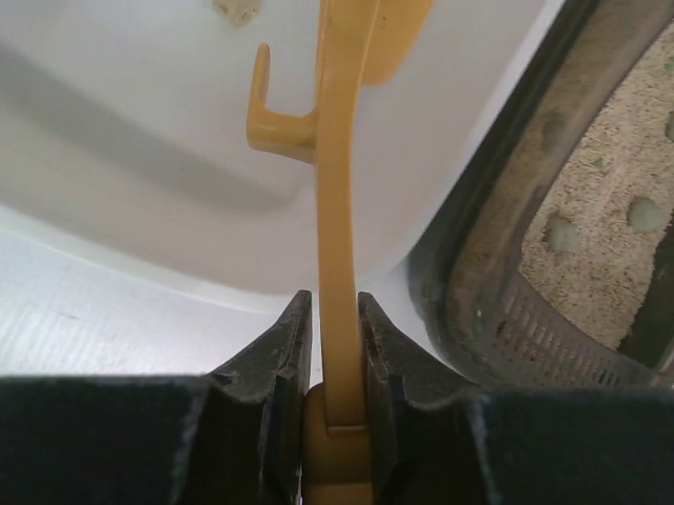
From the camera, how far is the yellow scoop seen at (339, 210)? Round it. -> 4 in
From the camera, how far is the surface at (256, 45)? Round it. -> 9 in
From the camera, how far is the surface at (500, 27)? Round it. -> 9 in
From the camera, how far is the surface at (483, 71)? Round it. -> 8 in
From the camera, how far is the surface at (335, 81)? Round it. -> 4 in
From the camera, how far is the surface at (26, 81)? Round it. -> 8 in
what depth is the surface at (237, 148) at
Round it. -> 10 in
